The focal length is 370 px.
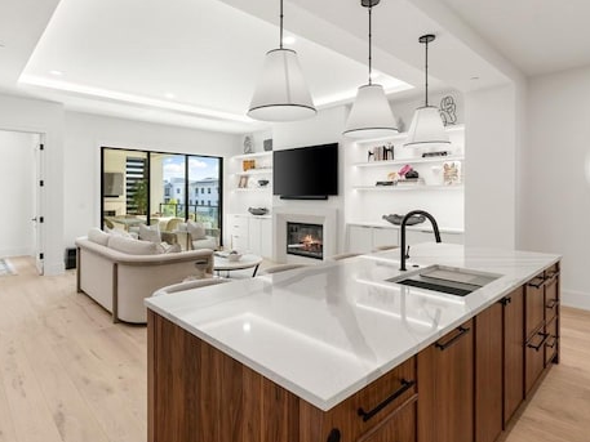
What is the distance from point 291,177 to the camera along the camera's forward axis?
6.79 m

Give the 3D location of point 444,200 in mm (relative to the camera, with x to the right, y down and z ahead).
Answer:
(2176, -325, 5711)

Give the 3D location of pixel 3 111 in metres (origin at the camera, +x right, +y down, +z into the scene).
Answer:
(-4.25, -1.60, 4.79)

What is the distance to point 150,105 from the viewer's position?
19.5ft

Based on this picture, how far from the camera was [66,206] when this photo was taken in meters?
6.06

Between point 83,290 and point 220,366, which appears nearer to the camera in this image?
point 220,366

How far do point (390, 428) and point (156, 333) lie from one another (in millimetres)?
913

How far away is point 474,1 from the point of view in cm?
286

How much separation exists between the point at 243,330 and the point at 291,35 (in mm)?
3301

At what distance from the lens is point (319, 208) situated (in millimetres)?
6528

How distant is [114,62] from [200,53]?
1.17m

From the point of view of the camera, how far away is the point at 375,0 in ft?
7.80

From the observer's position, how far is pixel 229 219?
8487mm

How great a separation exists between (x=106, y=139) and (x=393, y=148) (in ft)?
16.9

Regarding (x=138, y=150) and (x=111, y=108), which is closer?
(x=111, y=108)

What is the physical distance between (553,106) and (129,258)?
5147 millimetres

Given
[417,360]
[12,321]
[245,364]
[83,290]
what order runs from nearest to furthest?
[245,364]
[417,360]
[12,321]
[83,290]

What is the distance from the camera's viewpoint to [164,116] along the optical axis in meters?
6.59

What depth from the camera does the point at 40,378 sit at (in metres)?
2.47

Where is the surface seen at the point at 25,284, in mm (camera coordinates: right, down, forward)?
(-3853, 904, 4867)

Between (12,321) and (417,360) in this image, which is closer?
(417,360)

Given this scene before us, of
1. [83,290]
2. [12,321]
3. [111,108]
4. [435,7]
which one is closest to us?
[435,7]

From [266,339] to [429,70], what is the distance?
11.8ft
